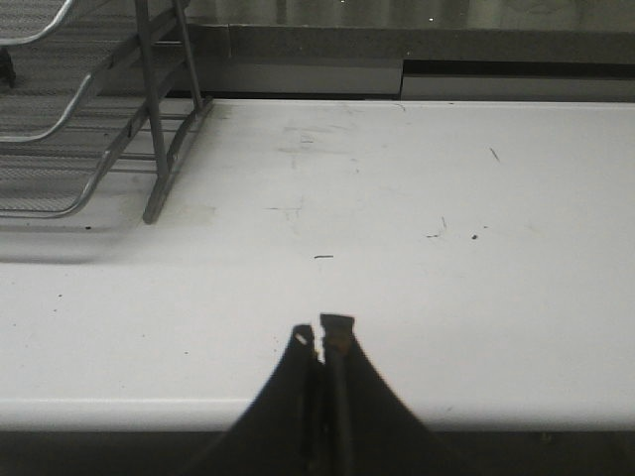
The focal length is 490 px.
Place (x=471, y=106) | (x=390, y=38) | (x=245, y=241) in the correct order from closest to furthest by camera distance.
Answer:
(x=245, y=241), (x=390, y=38), (x=471, y=106)

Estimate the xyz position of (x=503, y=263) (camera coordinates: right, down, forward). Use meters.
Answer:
(0.148, 0.029, 0.385)

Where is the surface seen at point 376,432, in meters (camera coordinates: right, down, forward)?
(0.009, 0.030, 0.070)

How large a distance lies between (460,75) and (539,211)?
0.896 feet

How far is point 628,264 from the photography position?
0.388m

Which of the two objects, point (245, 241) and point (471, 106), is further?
point (471, 106)

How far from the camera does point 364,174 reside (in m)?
0.504

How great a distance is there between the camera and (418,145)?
0.560 m

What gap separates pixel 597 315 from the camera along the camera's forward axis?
33.9 centimetres

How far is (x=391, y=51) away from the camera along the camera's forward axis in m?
0.622

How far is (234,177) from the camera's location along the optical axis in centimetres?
49.4

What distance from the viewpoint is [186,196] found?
1.513 ft

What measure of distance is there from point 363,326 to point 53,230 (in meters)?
0.272

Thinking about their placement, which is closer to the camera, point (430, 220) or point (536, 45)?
point (430, 220)

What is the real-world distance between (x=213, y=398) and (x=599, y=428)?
218mm

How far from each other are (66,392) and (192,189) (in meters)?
0.231

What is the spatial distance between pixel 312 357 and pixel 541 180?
0.467 metres

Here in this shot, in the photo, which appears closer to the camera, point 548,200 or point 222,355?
point 222,355

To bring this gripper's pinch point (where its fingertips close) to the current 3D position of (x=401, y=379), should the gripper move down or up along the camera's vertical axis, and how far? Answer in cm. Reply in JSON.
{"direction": "down", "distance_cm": 6.0}

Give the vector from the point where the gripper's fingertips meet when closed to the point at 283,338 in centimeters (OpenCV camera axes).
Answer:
(-2.3, 4.1, 20.3)

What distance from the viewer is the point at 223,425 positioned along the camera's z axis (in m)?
0.275

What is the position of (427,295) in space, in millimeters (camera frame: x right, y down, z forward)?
(82, 50, 354)

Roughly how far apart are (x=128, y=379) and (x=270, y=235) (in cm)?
16.4

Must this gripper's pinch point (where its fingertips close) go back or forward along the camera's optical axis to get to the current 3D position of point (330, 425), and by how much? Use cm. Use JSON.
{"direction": "back", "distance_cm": 2.7}

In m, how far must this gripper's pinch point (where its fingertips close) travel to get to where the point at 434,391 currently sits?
0.194

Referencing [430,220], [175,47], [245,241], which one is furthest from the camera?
[175,47]

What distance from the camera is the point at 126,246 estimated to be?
395 millimetres
